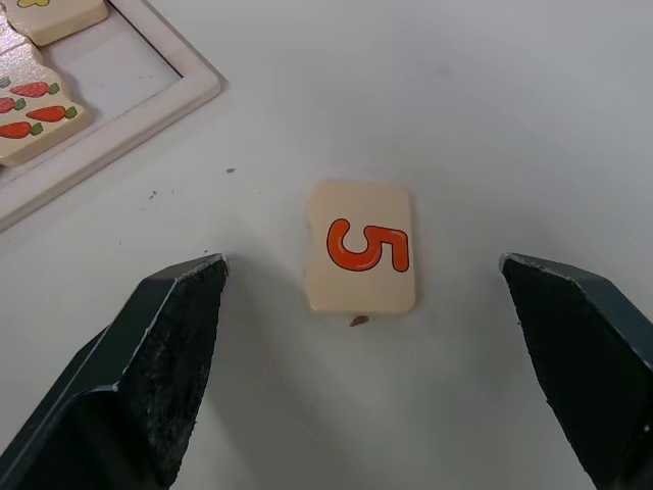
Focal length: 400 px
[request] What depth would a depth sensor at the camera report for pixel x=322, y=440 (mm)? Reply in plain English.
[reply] Pixel x=322, y=440 appears at a camera distance of 90 mm.
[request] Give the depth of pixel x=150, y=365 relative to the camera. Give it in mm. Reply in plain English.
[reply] The distance from the camera to pixel x=150, y=365 is 60 mm.
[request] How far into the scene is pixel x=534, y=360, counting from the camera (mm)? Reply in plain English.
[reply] Relative to the camera, pixel x=534, y=360 sits at a depth of 85 mm.
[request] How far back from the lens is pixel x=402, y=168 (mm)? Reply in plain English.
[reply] Measured from the camera, pixel x=402, y=168 is 119 mm away.
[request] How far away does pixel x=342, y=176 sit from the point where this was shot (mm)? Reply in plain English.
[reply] Pixel x=342, y=176 is at a depth of 117 mm.
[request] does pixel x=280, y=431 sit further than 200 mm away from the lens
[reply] no
